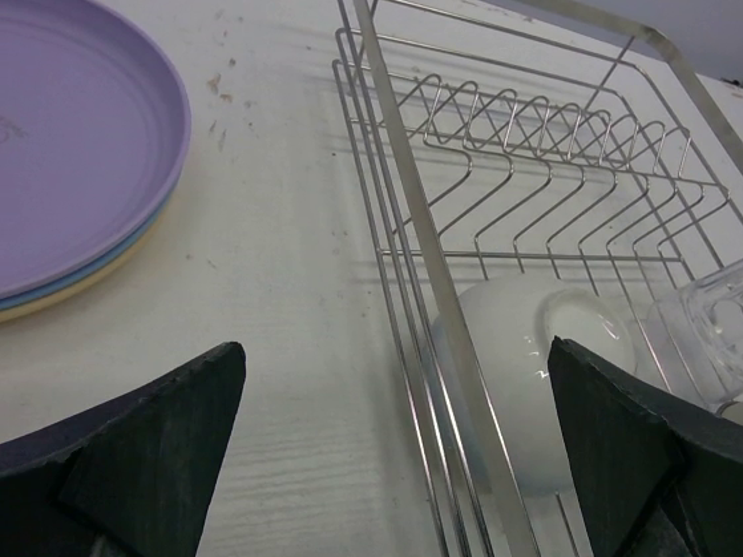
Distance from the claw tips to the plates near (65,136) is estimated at 0.23 metres.
